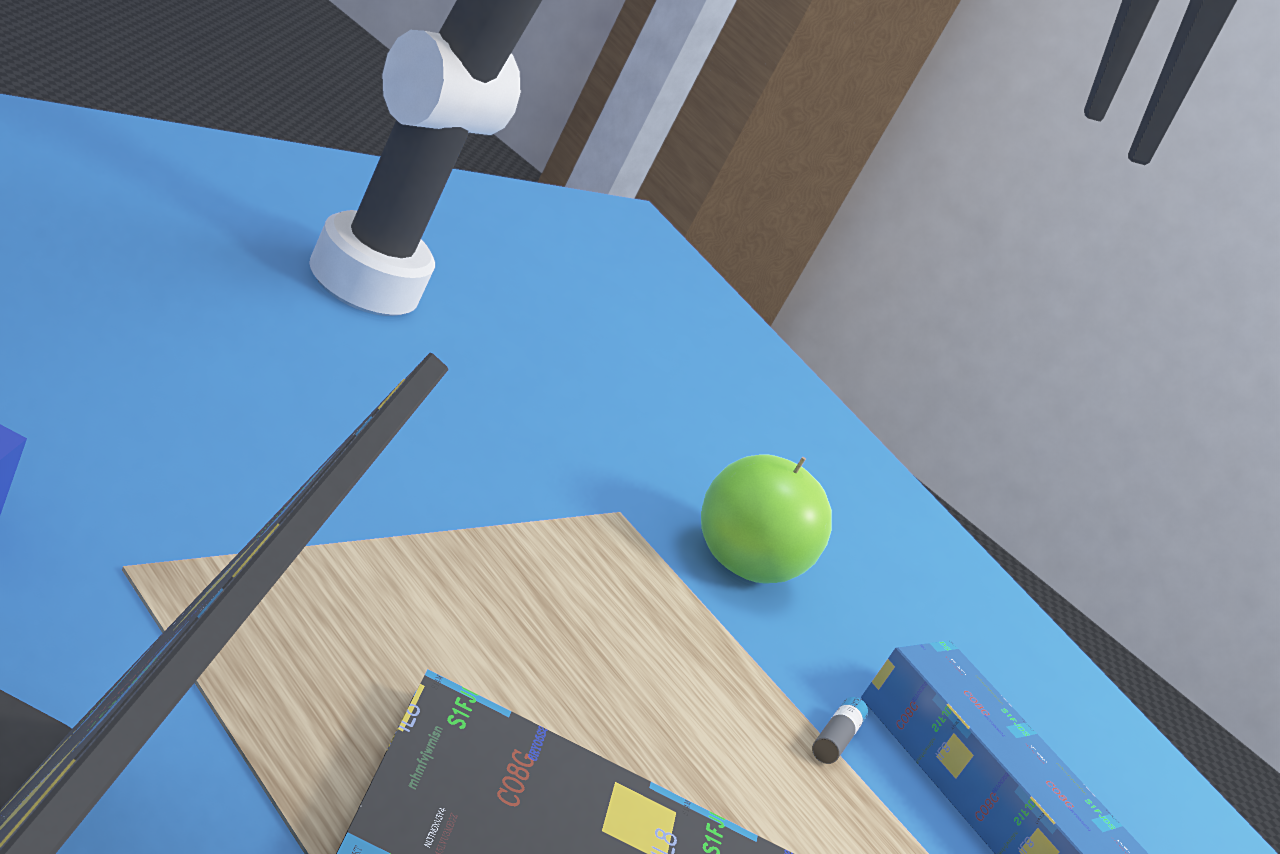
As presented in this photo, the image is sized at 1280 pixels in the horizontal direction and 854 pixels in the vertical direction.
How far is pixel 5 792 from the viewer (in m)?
0.564

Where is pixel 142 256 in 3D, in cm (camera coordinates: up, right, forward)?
(9.6, -28.0, 92.2)

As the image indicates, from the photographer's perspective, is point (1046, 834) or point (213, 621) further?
point (1046, 834)

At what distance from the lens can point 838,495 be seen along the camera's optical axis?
107.8cm

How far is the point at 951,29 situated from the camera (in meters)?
3.302

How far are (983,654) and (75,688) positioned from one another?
0.556 metres

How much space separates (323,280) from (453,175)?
0.266 metres

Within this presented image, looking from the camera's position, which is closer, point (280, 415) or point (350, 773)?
point (350, 773)

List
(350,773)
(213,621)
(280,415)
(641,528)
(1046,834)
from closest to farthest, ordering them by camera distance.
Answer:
(213,621) < (350,773) < (1046,834) < (280,415) < (641,528)

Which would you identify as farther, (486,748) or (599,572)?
(599,572)

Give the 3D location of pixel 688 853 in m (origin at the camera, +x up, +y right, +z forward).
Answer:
(-0.180, 0.021, 0.693)

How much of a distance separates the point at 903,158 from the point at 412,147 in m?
2.575

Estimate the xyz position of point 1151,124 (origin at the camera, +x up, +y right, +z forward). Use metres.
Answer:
(0.118, 0.200, 0.641)

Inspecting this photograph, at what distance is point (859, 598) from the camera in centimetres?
97.7

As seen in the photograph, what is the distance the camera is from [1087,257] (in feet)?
10.527

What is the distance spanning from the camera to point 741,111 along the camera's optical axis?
10.072ft

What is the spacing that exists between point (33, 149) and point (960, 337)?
262.5 cm

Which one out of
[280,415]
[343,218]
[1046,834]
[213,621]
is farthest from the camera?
[343,218]

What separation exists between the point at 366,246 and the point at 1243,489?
2.500 m

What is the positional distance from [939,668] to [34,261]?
52.6cm

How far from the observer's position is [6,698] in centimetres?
59.8

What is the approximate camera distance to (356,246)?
97.2cm

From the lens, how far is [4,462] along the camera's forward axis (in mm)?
662
